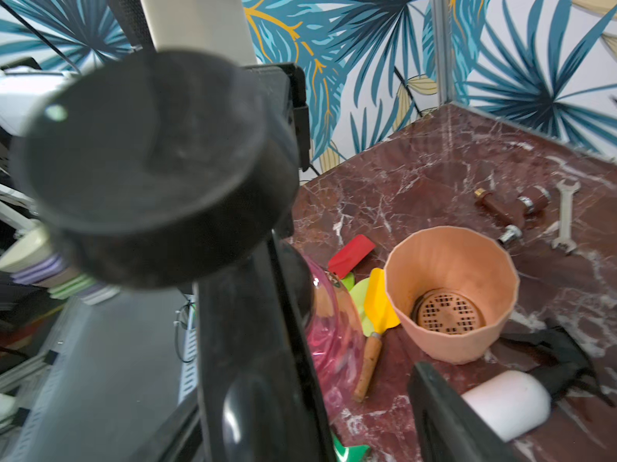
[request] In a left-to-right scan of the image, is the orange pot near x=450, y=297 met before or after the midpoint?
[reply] After
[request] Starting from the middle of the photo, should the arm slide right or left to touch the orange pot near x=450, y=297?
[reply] Right
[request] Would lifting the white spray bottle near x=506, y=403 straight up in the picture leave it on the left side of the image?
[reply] No
